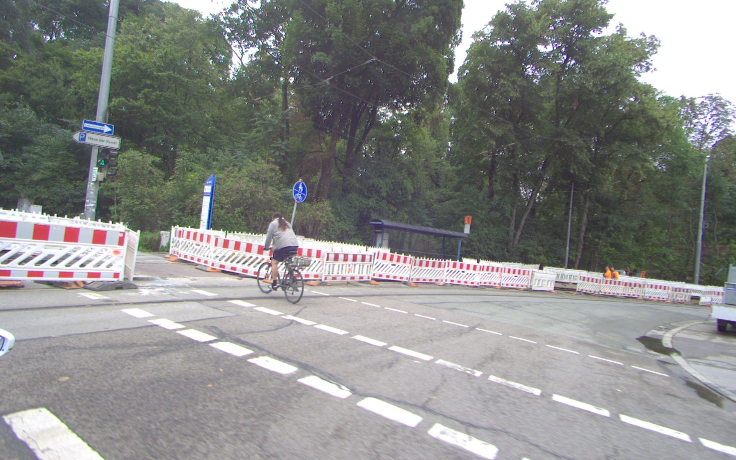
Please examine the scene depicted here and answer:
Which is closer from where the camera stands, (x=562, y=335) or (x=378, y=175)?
(x=562, y=335)

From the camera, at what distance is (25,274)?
20.0 ft

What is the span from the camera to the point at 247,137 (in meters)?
20.6

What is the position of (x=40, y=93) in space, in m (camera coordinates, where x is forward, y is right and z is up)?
(23.97, -20.84, 8.97)

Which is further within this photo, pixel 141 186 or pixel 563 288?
pixel 563 288

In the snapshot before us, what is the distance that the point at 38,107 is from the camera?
2392 centimetres

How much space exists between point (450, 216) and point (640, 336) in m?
20.5

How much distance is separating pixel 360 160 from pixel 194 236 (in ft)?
52.0

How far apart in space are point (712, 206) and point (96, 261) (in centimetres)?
4852

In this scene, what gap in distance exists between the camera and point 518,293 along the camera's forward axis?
58.1 feet

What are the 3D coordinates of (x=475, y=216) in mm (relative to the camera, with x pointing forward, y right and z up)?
(28476, 7937, 1749)

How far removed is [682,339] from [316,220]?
15910mm

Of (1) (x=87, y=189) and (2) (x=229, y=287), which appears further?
(1) (x=87, y=189)

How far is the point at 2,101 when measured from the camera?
820 inches

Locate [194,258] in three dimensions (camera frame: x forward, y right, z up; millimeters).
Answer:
(11932, -5530, -560)

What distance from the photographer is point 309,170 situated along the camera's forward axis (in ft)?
134

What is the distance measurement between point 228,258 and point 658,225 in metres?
37.9

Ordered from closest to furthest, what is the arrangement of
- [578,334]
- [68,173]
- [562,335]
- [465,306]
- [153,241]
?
[562,335] → [578,334] → [465,306] → [153,241] → [68,173]

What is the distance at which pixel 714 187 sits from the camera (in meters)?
35.5

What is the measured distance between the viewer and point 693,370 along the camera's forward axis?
724 centimetres

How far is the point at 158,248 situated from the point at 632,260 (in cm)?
3774

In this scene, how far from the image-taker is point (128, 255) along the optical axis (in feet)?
25.8

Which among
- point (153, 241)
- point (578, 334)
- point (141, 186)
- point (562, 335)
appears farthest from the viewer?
point (141, 186)
